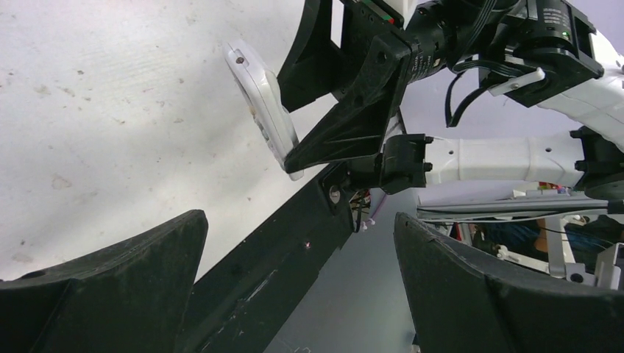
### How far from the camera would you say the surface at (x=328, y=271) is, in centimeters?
That's 52 cm.

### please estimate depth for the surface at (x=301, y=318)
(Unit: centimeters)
Approximately 46 cm.

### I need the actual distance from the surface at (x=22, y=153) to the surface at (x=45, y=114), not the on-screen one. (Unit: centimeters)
Looks like 3 cm.

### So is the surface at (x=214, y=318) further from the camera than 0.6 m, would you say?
no

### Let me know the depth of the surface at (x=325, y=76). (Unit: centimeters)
It's roughly 28 cm from the lens.

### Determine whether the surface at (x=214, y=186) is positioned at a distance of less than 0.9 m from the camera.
yes

